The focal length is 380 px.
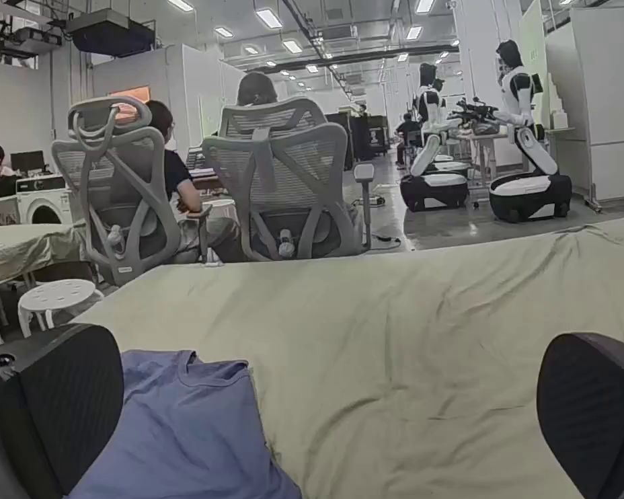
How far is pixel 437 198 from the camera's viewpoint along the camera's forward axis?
3.770 meters

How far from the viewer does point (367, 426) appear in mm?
535

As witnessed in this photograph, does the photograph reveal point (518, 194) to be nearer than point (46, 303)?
No

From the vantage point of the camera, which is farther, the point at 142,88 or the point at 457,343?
the point at 142,88

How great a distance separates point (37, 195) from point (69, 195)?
0.337 metres

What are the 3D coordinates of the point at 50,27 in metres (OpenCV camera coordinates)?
(-5.190, -3.865, 5.381)

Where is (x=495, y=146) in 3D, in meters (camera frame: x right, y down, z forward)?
(1.984, -1.039, 3.713)

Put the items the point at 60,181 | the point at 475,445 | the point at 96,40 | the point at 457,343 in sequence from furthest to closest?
the point at 96,40
the point at 60,181
the point at 457,343
the point at 475,445

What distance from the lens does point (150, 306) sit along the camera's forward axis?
104.4cm

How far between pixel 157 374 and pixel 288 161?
0.744m

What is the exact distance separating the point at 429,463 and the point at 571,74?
359.5cm

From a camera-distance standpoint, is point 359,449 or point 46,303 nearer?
point 359,449

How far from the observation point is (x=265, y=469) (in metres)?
0.462

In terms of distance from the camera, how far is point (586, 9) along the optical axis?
7.256ft

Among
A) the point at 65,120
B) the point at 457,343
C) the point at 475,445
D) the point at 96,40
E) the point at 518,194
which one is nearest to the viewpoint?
the point at 475,445

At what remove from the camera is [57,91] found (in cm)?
624.0

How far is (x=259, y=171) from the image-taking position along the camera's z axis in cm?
121.7

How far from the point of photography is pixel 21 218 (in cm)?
240.2

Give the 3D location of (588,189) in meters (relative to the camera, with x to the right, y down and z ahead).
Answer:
(2.467, -0.393, 2.825)

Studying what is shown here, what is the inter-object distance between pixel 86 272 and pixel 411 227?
2608 mm

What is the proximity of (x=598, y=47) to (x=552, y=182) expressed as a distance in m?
1.273

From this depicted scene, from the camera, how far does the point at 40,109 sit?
243.64 inches

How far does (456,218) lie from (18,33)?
7.738 m
